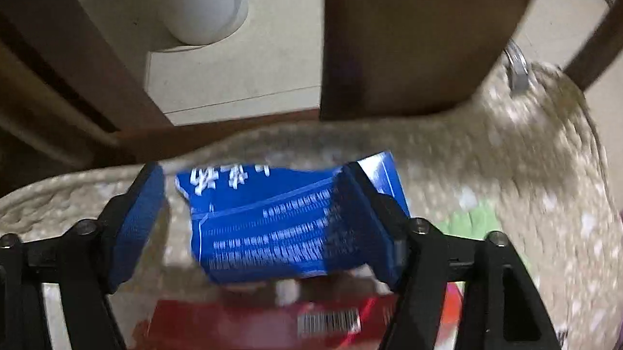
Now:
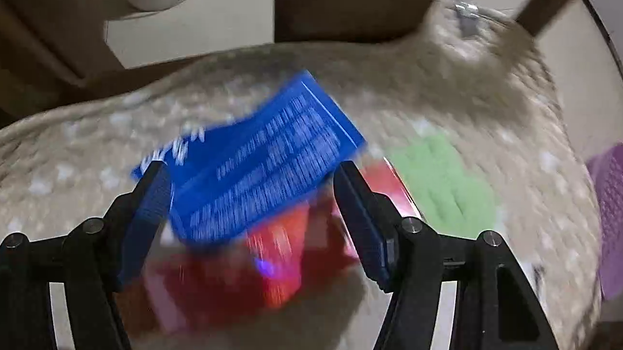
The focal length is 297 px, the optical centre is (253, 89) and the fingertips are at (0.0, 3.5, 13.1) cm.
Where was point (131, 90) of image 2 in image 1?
[169, 157]
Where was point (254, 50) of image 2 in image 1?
[297, 128]
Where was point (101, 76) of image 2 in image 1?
[137, 134]
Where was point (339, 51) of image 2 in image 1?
[387, 127]
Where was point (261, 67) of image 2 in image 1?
[303, 144]
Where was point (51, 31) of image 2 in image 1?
[79, 83]
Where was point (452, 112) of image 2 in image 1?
[497, 181]
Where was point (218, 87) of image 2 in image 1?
[259, 160]
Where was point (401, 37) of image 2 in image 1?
[453, 107]
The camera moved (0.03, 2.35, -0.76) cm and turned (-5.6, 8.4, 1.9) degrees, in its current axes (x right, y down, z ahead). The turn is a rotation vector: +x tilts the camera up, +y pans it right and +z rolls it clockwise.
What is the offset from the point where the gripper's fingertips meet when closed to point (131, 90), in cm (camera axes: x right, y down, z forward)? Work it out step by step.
In image 1: (169, 157)
Lens distortion: too large to triangulate
Depth ≈ 16.3 cm
Right of the camera ≈ -7.1 cm
Down from the camera ≈ 0.1 cm
From the fingertips = (right, down, depth) - fingertips = (-7.1, 0.1, 16.3) - (0.0, 3.5, 13.1) = (-7.1, -3.4, 3.2) cm
Would closing now pinch that exact spot? no
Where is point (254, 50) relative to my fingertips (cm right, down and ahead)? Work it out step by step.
In image 1: (297, 128)
Lens distortion: small
Without the rotation = (297, 128) rotated by (5.6, -8.4, -1.9) degrees = (254, 98)
Disparity in y = 98 - 50 = 48 px
Pixels from centre = 98 - 89 = 9 px
Depth = (focal length * move down - pixels from centre * move ahead) / disparity = (297 * 2.35 - 9 * (-0.76)) / 48 = (697.95 - (-6.84)) / 48 = 704.79 / 48 = 14.7 cm
Right of the camera = (x - centre x) * depth / focal length = (254 - 253) * 14.7 / 297 = 0.0 cm
Down from the camera = (y - centre y) * depth / focal length = (50 - 89) * 14.7 / 297 = -1.9 cm
From the fingertips = (right, down, depth) - fingertips = (0.0, -1.9, 14.7) - (0.0, 3.5, 13.1) = (0.0, -5.4, 1.6) cm
Would closing now pinch that exact spot? no
